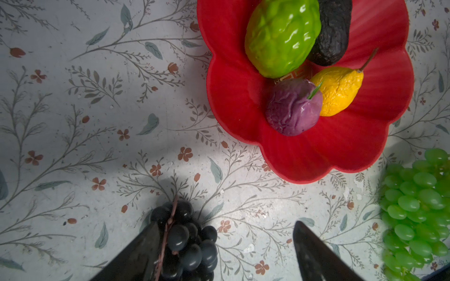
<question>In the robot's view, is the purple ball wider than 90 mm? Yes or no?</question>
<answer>No.</answer>
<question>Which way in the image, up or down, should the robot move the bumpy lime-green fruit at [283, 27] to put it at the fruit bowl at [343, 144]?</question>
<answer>Down.</answer>
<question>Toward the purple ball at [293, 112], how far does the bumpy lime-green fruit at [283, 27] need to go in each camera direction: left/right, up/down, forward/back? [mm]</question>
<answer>16 mm right; 65 mm down; 19 mm forward.</answer>
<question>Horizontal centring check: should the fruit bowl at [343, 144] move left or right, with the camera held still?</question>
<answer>Left.</answer>
